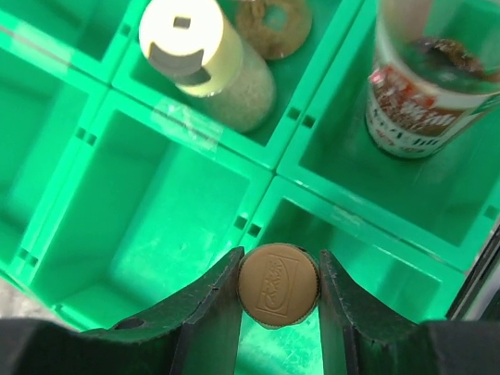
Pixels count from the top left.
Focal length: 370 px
Would the gripper have to move left or right to meet the point at (435,87)? right
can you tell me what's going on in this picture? a dark two-fingered gripper is holding a round brown object over green compartments, with a pale container, a ring-shaped item and a labelled clear cup sitting in some of them.
Estimate how much forward motion is left before the fingertips come level with the point at (435,87). 0.033 meters
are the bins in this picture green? yes, the bins are green.
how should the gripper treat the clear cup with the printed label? hold it gently around the sides and keep it upright so it doesn't get crushed or spill.
